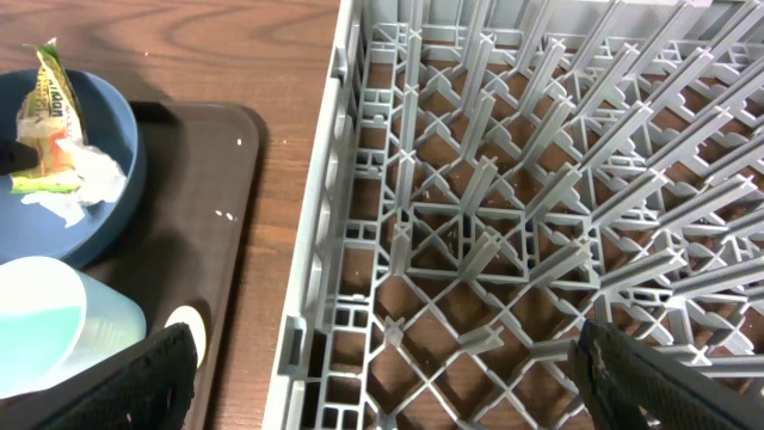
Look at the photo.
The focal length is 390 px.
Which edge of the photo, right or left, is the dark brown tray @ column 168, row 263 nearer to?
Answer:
left
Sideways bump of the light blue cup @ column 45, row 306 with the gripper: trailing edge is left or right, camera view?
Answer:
right
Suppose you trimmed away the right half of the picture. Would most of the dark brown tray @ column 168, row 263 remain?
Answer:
yes
